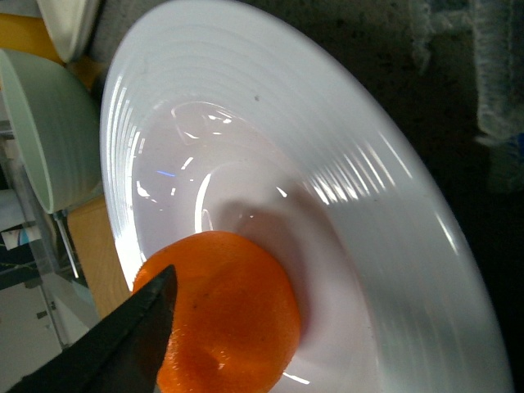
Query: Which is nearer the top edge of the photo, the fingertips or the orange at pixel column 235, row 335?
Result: the fingertips
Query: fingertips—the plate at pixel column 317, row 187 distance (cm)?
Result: 3.3
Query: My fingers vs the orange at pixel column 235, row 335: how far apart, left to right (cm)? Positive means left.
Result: 1.7
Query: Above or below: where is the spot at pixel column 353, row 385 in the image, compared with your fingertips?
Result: below
